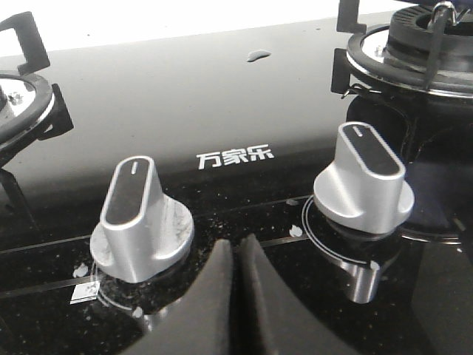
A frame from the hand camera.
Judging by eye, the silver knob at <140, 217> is thirteen centimetres from the camera.
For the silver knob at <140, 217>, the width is four centimetres.
